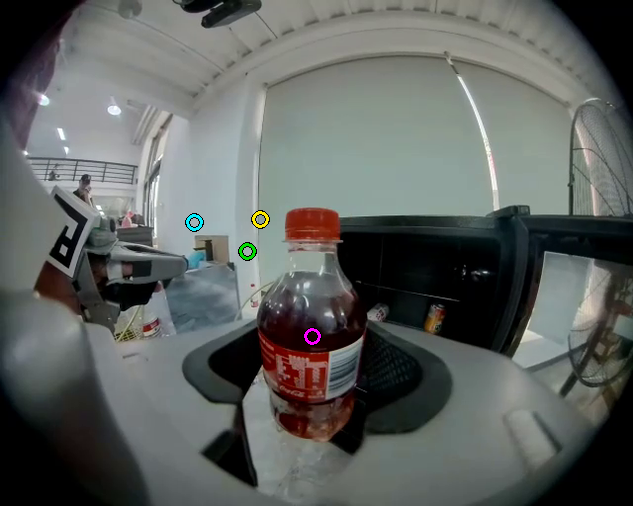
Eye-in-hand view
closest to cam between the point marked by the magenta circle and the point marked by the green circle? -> the point marked by the magenta circle
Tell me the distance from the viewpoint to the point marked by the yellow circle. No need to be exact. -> about 1229 mm
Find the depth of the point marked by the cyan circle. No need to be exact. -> about 1314 mm
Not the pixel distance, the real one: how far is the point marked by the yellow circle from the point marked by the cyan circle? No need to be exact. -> about 807 mm
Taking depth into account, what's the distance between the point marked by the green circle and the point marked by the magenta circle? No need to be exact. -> about 1229 mm
